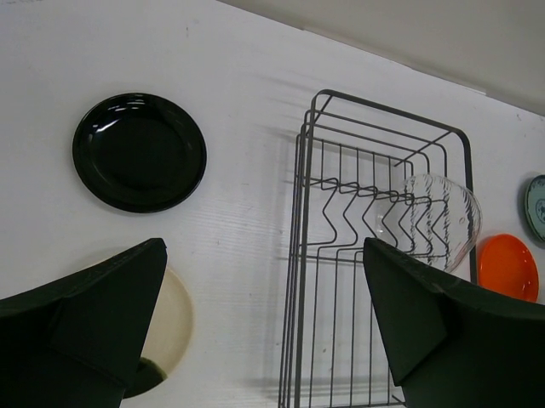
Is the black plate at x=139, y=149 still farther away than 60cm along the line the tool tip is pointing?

No

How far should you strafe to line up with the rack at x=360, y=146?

14.6cm right

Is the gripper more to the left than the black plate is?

No

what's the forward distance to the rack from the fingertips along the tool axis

33.5cm

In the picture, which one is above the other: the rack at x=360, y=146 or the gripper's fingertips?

The rack at x=360, y=146

